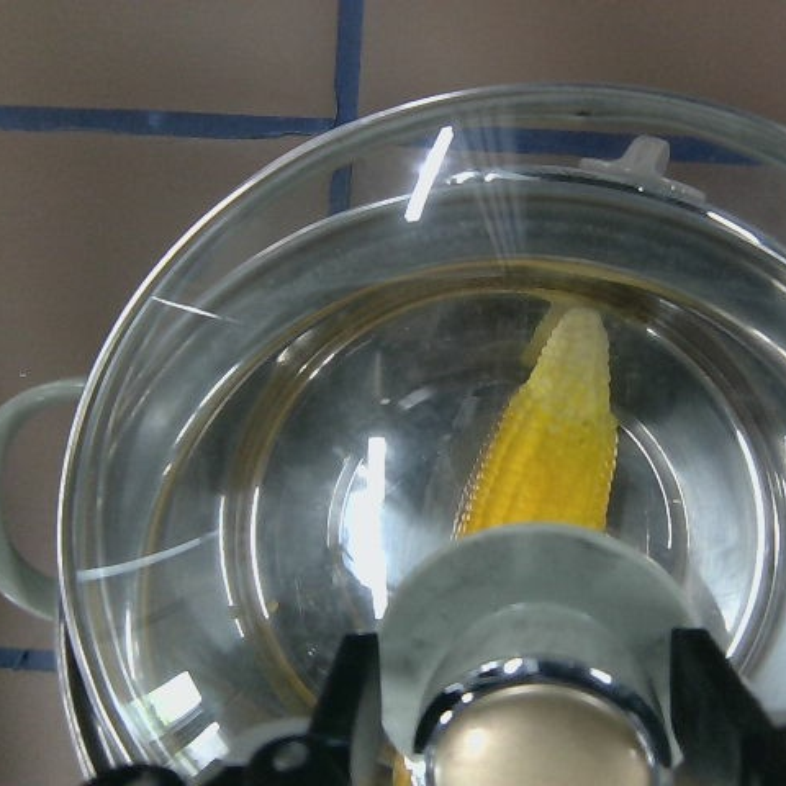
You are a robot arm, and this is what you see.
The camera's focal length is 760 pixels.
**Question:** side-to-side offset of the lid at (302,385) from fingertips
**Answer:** 67 millimeters left

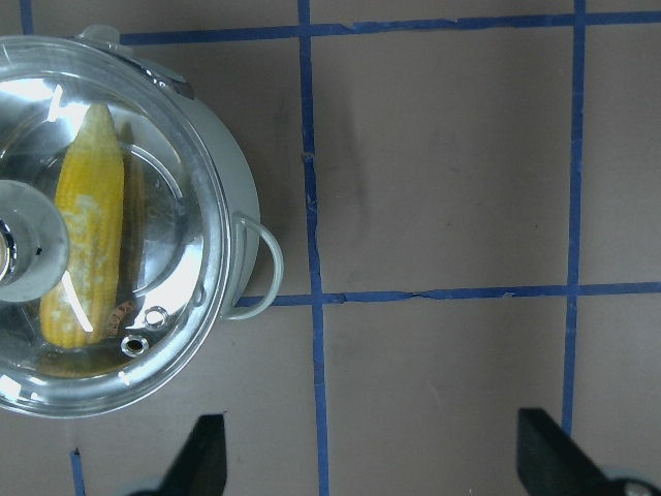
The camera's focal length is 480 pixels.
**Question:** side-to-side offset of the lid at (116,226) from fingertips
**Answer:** 174 millimeters left

